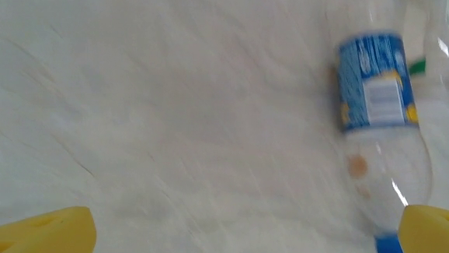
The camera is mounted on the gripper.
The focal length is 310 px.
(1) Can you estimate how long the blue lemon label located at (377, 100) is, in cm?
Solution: About 7.5cm.
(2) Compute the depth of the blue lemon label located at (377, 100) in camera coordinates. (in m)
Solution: That's 0.230m.
